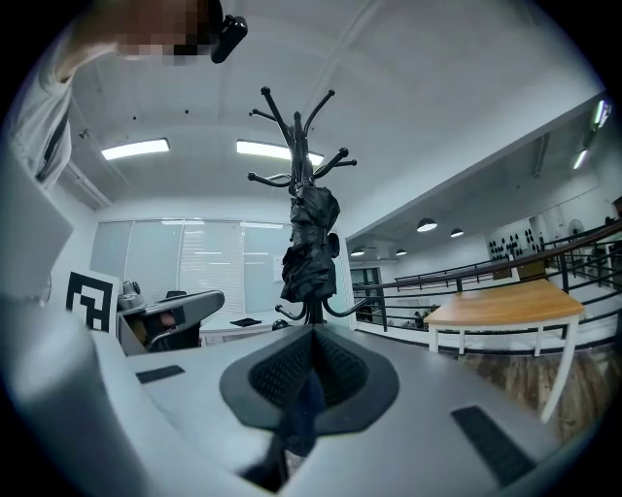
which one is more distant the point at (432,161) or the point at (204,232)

point at (204,232)

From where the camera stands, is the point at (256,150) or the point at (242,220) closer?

point at (256,150)

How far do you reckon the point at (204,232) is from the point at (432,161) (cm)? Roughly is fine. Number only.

395

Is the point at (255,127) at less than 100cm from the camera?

no

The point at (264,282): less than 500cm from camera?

yes

